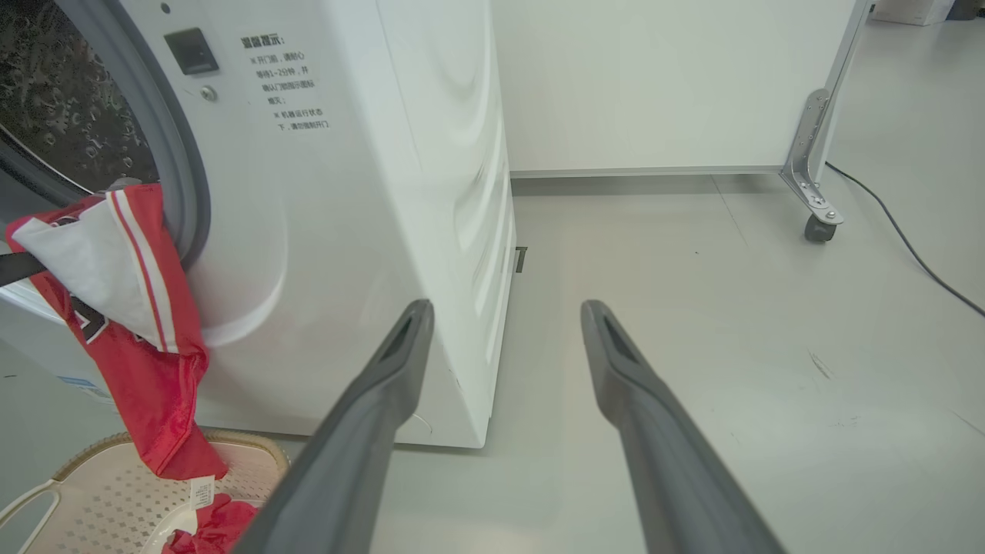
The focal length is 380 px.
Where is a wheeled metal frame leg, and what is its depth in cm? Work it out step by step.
Pixel: (819, 231)
Edges: (803, 112), (816, 241)
Size in the image = sqrt((816 - 803)^2 + (241 - 112)^2) = 130 px
Real size ≈ 26.8 cm
Depth = focal length * real size / size in the image = 380 * 26.8 / 130 = 78.3 cm
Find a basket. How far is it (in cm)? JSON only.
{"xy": [118, 510], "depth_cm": 44.2}
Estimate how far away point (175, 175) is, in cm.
26.4
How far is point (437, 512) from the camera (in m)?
0.479
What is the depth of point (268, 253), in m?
0.307
